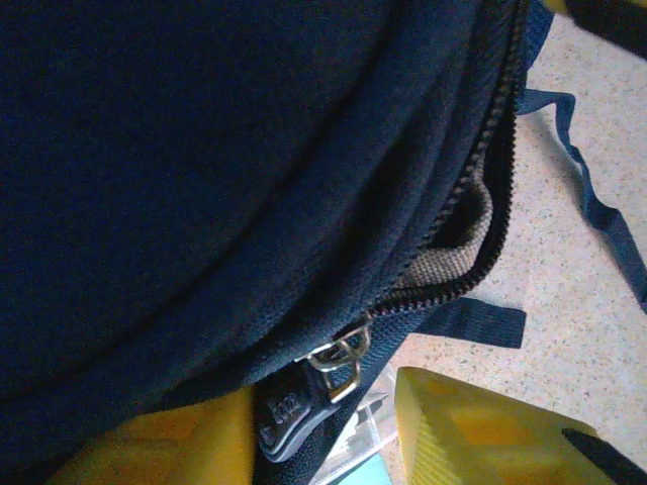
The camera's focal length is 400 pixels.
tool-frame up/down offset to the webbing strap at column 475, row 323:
down by 8.1cm
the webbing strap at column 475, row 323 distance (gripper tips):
17.5cm
